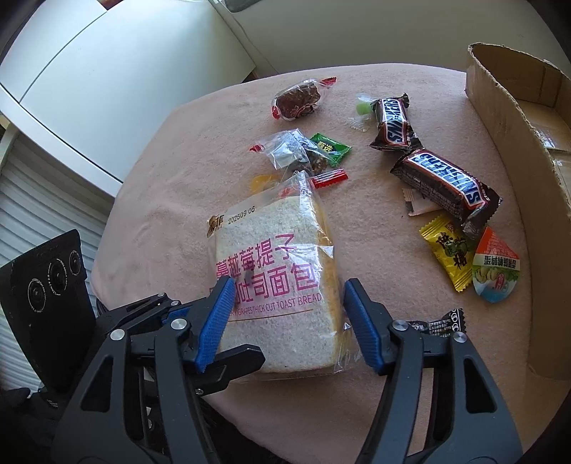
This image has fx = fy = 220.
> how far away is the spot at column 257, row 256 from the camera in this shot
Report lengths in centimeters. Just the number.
11.5
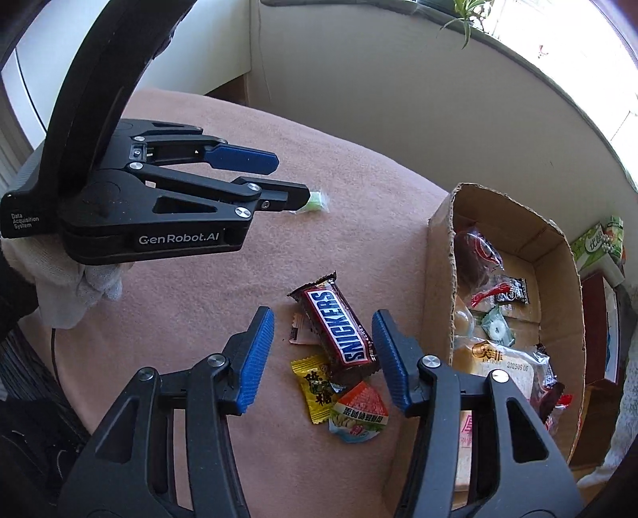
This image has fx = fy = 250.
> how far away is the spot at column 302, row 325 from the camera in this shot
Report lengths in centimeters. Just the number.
16.8
